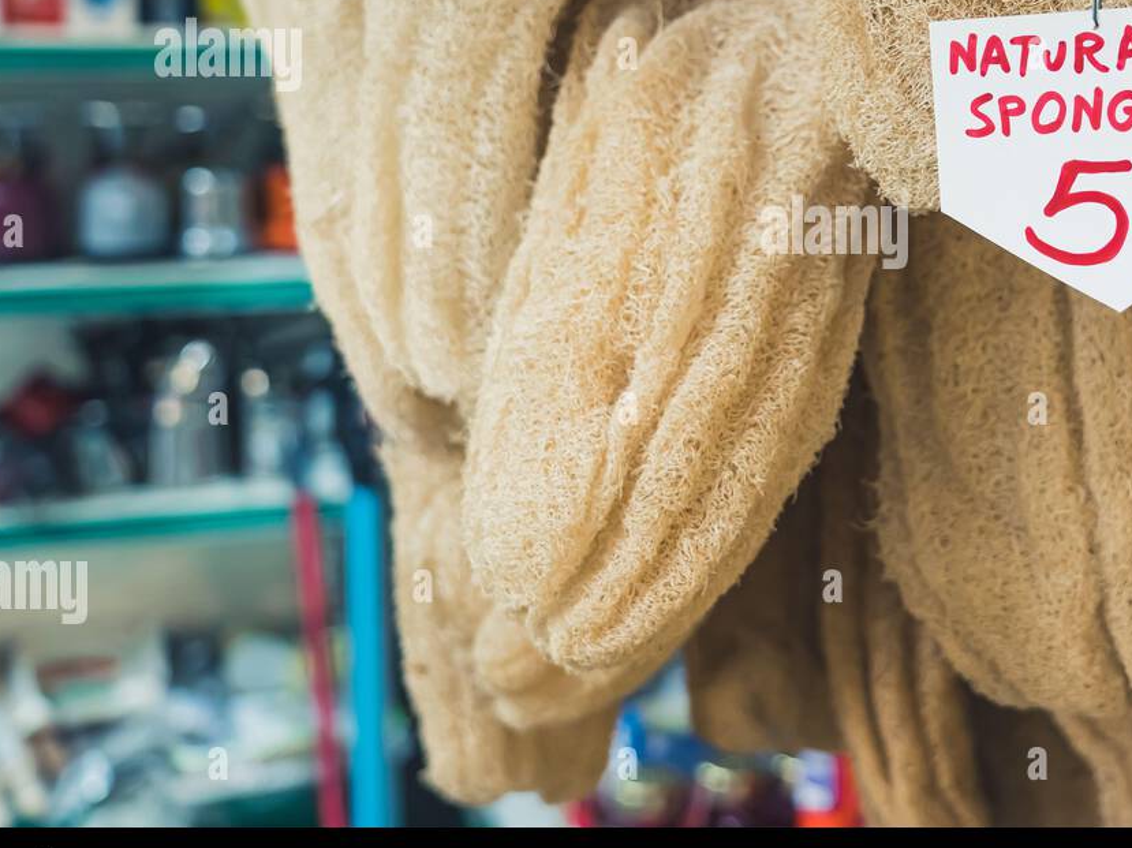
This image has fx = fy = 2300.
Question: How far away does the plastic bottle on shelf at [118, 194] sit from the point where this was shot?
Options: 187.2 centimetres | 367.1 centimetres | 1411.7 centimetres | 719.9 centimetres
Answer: 187.2 centimetres

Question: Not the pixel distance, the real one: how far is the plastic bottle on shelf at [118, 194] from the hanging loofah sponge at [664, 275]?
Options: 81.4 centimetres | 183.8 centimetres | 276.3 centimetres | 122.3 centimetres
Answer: 122.3 centimetres

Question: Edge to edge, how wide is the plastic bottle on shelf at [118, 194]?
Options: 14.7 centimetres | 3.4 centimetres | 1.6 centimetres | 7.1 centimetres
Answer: 7.1 centimetres

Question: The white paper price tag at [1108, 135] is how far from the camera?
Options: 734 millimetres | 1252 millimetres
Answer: 734 millimetres

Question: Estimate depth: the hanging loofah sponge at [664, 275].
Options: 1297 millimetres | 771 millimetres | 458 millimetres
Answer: 771 millimetres

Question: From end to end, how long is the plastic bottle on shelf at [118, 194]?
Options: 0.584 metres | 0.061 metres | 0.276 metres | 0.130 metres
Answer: 0.130 metres

